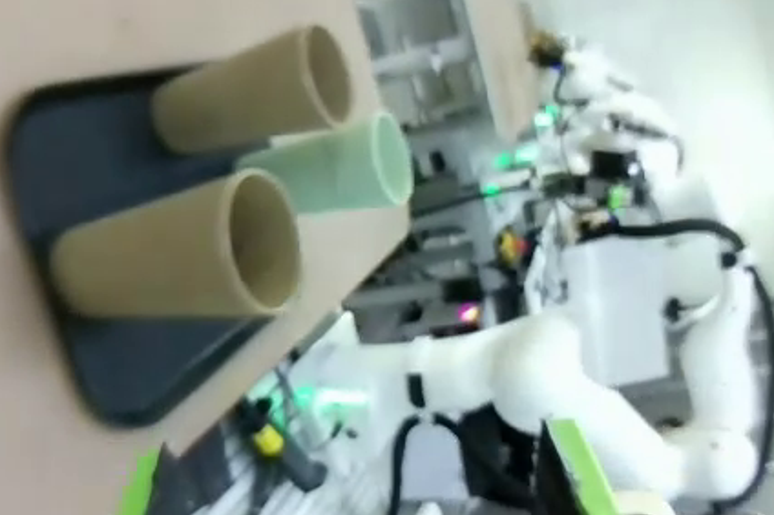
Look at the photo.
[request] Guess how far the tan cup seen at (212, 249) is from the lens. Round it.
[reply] 36 centimeters.
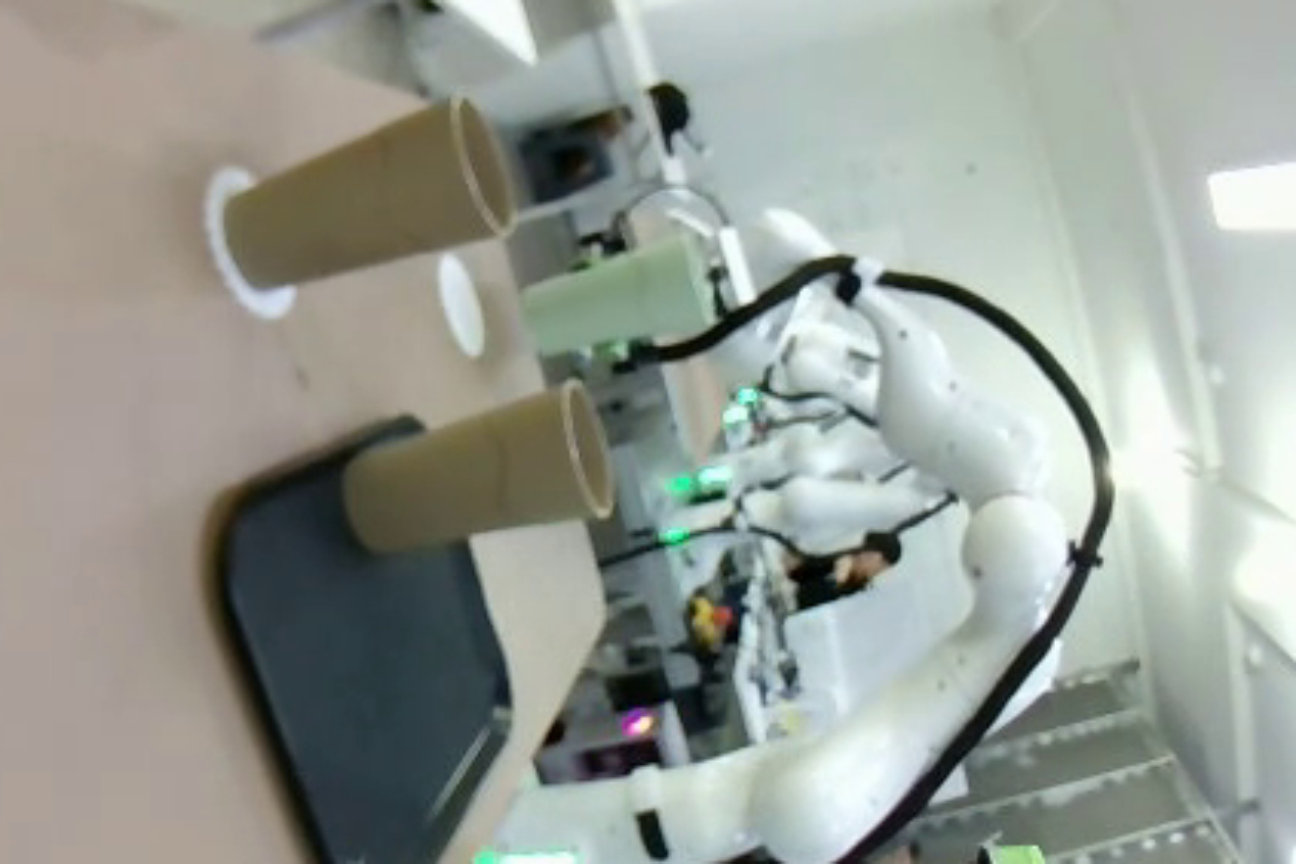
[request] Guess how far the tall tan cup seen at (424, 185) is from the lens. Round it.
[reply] 59 centimeters.
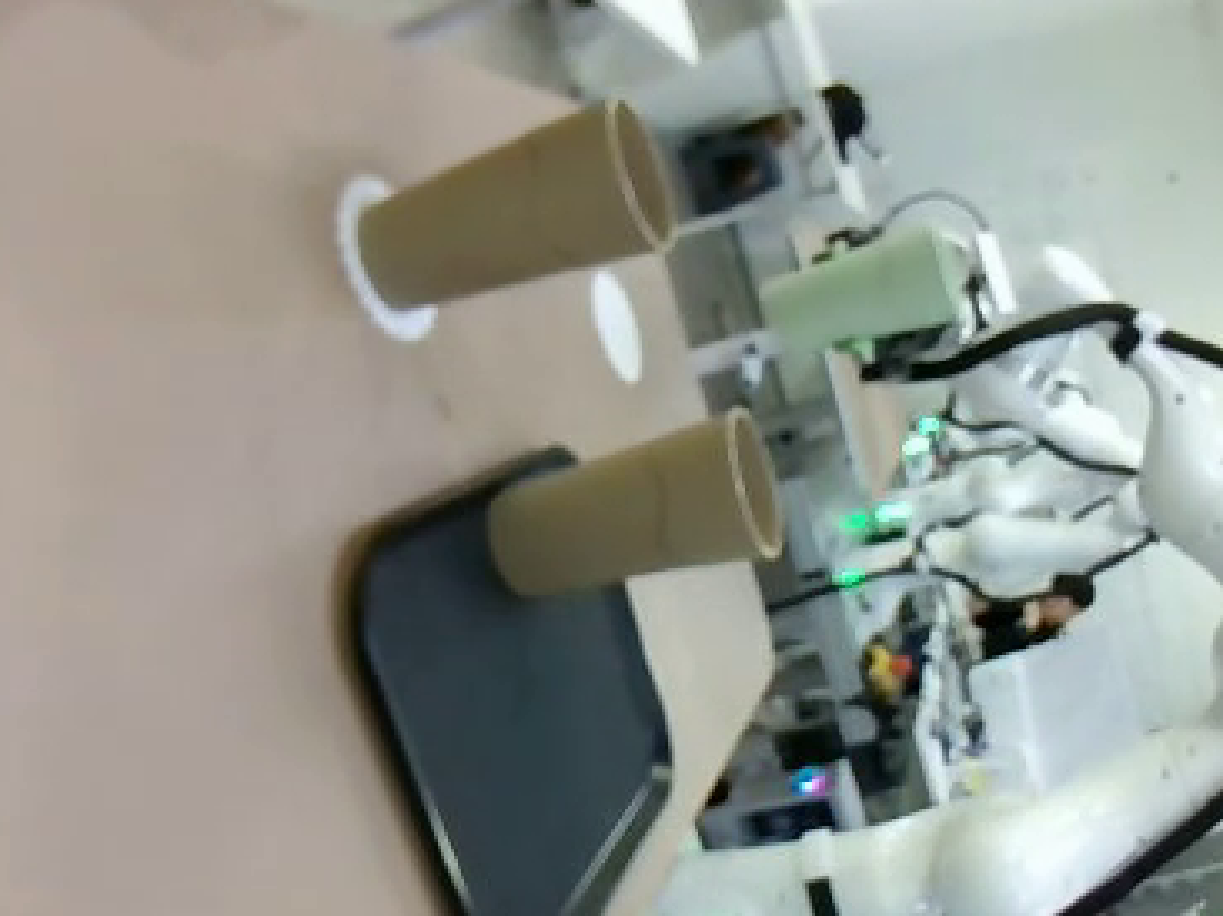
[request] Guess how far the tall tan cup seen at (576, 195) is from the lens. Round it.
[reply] 59 centimeters.
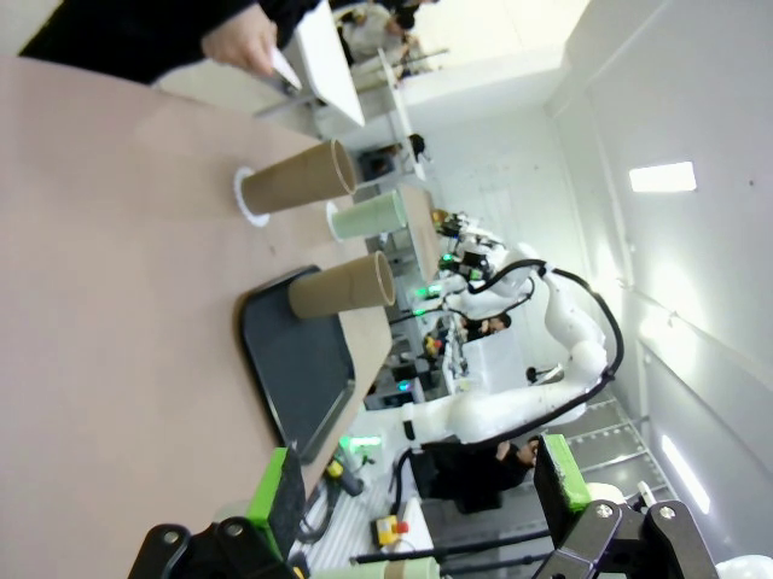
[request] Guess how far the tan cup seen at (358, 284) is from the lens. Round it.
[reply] 66 centimeters.
